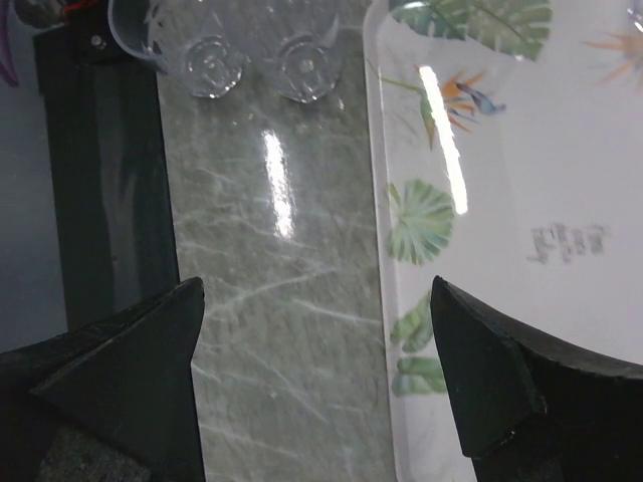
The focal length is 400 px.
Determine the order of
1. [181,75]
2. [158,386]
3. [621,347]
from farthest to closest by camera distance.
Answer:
[181,75] > [621,347] > [158,386]

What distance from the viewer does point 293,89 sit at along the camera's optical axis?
36.2 cm

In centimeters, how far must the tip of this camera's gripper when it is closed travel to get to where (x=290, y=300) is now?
20.3

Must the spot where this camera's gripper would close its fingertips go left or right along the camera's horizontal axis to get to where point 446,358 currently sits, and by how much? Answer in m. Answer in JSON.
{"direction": "right", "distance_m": 0.043}

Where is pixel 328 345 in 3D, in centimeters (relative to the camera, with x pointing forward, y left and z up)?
(33.9, 0.1, -9.2)

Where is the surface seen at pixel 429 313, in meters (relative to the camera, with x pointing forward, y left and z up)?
(0.322, -0.082, -0.061)

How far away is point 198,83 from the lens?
14.83 inches

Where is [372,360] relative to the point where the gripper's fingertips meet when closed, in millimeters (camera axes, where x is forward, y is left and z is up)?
(183, -42, -84)

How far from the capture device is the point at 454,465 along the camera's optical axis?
1.021ft

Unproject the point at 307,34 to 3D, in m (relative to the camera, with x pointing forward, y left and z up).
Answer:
(0.365, 0.020, 0.190)

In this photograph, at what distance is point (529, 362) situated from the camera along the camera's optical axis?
7.4 cm

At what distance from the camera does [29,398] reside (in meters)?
0.064

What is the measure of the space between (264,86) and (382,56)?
110mm

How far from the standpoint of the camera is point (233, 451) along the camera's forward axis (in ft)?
1.129

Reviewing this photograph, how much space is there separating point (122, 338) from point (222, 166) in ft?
0.969

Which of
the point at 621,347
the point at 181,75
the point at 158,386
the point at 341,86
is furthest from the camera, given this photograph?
the point at 181,75

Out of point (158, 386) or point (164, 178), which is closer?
point (158, 386)

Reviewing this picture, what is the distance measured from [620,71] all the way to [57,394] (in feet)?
1.334

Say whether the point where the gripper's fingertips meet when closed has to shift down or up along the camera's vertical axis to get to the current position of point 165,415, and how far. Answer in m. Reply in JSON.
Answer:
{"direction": "down", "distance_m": 0.033}

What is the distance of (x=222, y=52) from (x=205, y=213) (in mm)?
156

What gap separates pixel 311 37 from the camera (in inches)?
14.32

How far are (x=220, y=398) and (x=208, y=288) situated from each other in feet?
0.321

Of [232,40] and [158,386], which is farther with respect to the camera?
[232,40]

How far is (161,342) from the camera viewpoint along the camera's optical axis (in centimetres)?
11.2

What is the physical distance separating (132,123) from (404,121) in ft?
0.853

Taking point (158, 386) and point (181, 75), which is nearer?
point (158, 386)

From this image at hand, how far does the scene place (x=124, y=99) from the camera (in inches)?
15.15
